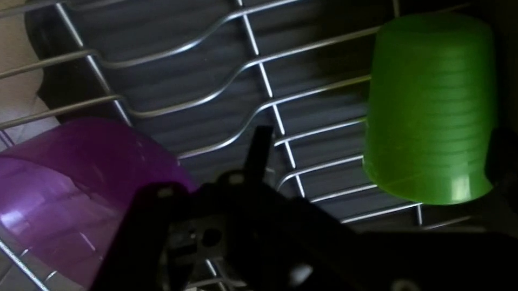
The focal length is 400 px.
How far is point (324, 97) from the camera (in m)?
0.260
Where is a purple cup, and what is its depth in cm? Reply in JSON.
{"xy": [109, 160], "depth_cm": 19.3}
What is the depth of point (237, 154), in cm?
26.8
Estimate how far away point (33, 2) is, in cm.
20.6
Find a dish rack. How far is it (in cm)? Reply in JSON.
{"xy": [193, 73], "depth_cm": 24.1}
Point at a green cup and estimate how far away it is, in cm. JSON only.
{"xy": [431, 121], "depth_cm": 19.2}
